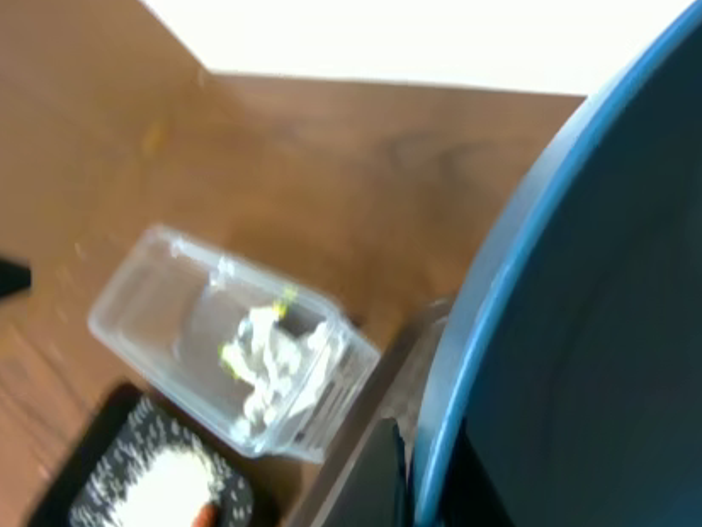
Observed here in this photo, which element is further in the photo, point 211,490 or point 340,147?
point 340,147

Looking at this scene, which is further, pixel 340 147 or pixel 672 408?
pixel 340 147

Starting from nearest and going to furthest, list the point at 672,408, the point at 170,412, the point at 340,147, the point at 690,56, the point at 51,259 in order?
the point at 690,56, the point at 672,408, the point at 170,412, the point at 340,147, the point at 51,259

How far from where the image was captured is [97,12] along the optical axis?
2.977 ft

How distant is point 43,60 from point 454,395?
39.20 inches

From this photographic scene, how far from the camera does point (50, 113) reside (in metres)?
0.900

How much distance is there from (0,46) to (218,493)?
0.720m

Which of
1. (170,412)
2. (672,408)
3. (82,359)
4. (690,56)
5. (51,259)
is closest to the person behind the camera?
(690,56)

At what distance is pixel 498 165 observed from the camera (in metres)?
0.548

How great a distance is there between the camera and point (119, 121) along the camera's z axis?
3.182ft

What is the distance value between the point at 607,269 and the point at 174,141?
3.080 feet

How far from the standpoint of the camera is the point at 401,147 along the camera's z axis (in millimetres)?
640

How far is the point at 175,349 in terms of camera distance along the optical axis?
67.7 cm

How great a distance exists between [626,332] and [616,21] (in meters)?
0.429

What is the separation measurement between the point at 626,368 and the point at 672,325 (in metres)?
0.013

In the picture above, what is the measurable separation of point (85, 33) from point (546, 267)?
0.992m

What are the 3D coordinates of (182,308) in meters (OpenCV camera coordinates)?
(-0.202, 0.055, 0.694)

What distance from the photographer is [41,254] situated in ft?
3.089

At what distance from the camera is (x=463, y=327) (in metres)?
0.072

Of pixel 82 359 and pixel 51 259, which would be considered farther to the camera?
pixel 51 259

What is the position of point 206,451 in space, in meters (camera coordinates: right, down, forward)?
(-0.142, 0.188, 0.567)

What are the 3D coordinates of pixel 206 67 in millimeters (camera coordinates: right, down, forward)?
(-260, -358, 1029)

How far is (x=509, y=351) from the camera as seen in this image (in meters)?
0.097
